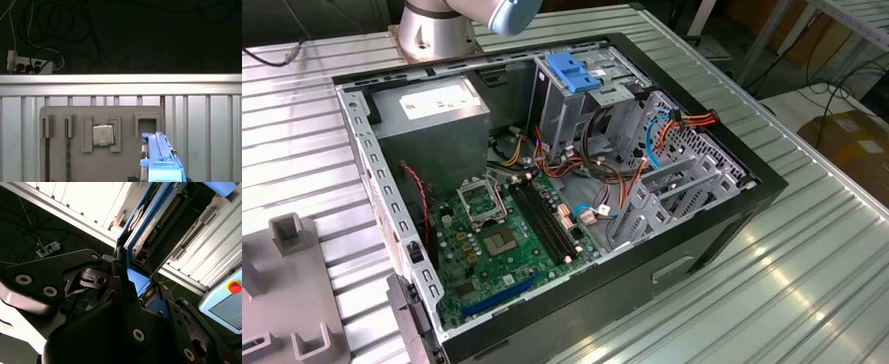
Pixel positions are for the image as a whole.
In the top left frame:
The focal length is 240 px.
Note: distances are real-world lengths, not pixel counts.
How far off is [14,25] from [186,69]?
36.07 inches

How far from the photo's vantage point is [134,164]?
0.41 meters

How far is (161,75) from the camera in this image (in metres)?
0.42

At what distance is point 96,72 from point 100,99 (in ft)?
2.80

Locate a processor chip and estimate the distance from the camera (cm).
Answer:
(103,134), 40.4 cm

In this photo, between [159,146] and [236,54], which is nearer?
[159,146]

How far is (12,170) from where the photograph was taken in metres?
0.43

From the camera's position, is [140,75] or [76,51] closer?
[140,75]

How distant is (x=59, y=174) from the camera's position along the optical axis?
1.370 feet

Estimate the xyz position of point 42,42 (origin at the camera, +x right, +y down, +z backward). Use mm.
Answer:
(-401, -250, -1296)

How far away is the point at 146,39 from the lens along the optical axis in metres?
1.25

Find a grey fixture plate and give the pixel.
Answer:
(81, 157)

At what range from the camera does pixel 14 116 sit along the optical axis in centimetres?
43.5

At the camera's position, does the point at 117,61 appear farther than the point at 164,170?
Yes

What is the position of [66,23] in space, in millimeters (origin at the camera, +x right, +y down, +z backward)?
(-279, -349, -1288)

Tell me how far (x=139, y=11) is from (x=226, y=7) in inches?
18.00

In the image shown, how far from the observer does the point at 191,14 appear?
48.82 inches

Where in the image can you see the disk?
(159, 164)

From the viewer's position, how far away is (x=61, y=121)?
416 millimetres

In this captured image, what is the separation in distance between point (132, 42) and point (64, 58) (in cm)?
36.0
